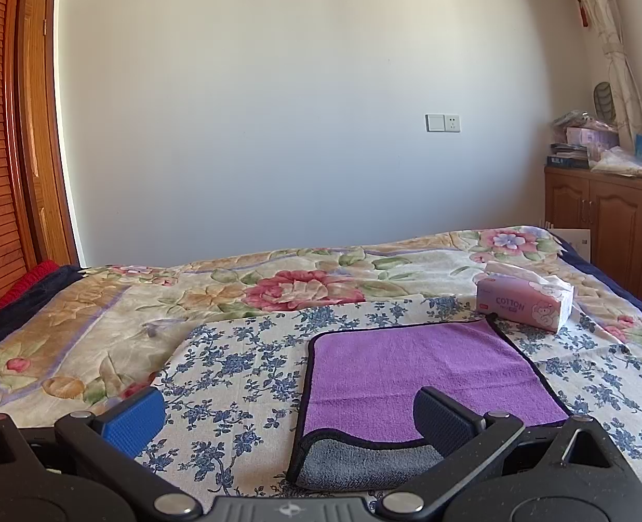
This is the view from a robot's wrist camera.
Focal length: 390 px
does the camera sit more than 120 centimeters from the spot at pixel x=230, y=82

Yes

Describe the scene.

A robot gripper with two open jaws is in front of a bed with a floral cover. A white cloth with blue flowers lies on the bed, with a purple cloth with a folded grey corner and a pink tissue box on top. Behind are a plain pale wall, a wooden cabinet with items on it at the right, and slatted wooden doors at the left.

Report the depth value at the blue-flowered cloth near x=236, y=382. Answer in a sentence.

The blue-flowered cloth near x=236, y=382 sits about 47.5 centimeters away.

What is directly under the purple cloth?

The blue-flowered white cloth

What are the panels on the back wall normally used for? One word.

Switching

